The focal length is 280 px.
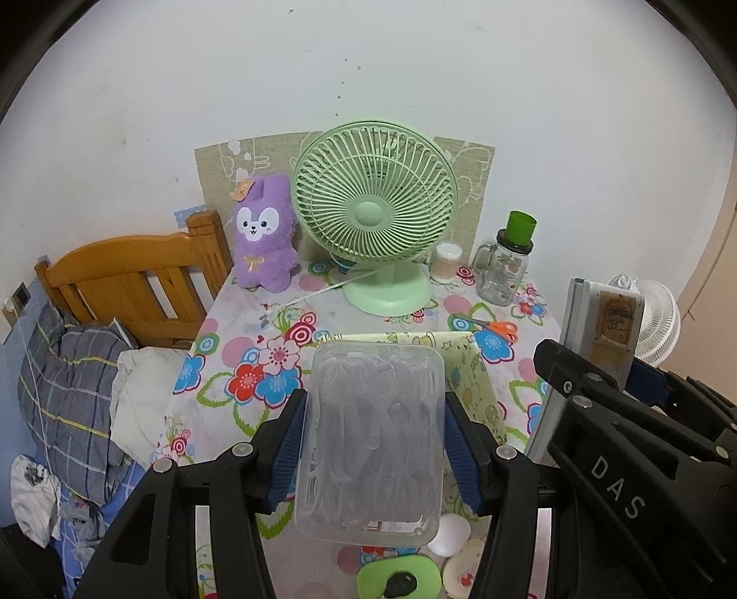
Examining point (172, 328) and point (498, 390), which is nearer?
point (498, 390)

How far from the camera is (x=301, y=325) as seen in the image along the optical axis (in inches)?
18.80

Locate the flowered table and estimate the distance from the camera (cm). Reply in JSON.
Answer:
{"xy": [258, 323], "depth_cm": 47.9}

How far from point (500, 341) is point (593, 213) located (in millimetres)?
450

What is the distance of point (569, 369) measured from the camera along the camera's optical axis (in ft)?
0.31

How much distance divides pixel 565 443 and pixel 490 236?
0.61 m

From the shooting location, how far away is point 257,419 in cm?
35.3

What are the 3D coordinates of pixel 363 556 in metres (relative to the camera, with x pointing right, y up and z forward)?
(-0.010, -0.261, 0.237)

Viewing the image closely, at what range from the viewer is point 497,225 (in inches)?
22.11

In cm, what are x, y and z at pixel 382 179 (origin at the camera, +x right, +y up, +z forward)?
(1.2, 16.0, 28.8)

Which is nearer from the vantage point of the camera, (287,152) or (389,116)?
(389,116)

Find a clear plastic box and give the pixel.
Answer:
[373,438]

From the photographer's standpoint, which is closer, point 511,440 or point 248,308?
point 511,440

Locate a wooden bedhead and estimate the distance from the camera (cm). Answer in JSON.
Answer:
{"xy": [134, 277], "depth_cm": 57.5}

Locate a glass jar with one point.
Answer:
[505, 267]

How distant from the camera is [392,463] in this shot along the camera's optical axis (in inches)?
4.18

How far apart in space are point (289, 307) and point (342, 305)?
0.322ft

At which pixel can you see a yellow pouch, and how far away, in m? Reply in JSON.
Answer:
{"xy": [461, 364], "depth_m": 0.358}

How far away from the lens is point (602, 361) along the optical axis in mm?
99

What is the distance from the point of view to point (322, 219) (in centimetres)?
34.6

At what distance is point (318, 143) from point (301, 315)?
30.0 centimetres

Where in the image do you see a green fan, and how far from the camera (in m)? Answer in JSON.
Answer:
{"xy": [376, 212], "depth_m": 0.319}

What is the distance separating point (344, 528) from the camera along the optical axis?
9.7cm
